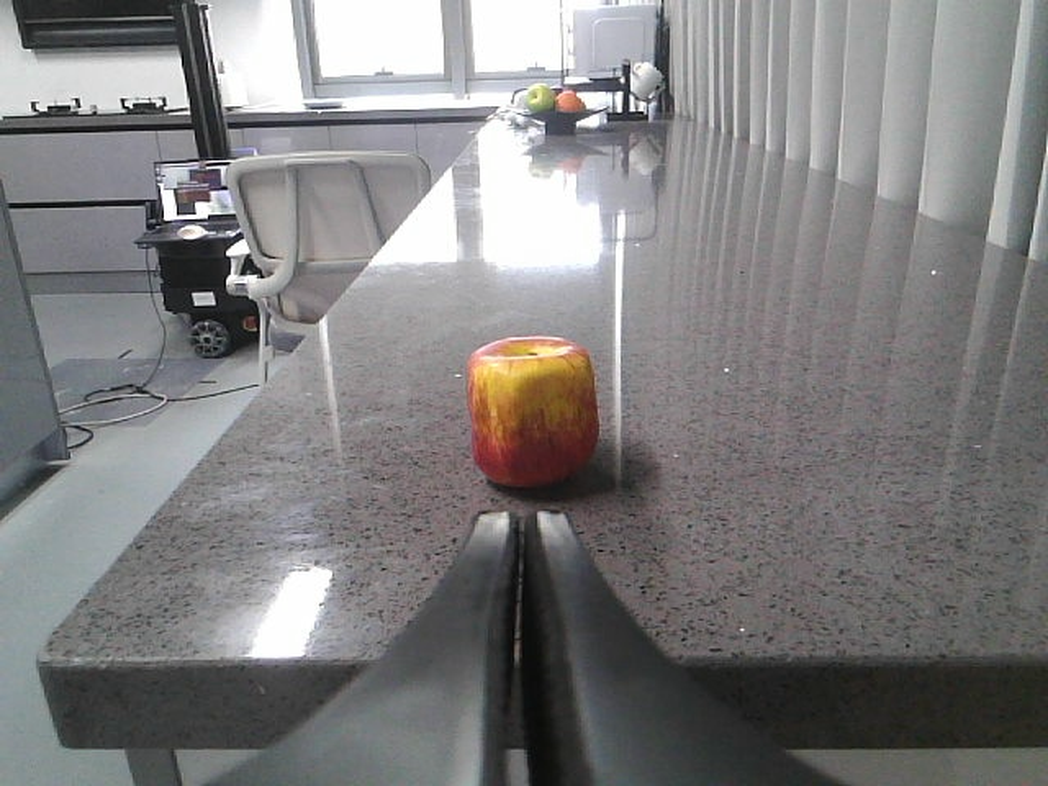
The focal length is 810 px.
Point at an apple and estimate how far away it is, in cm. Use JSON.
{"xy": [533, 415], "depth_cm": 36.7}
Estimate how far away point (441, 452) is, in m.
0.436
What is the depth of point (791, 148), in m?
1.575
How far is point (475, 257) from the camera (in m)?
0.887
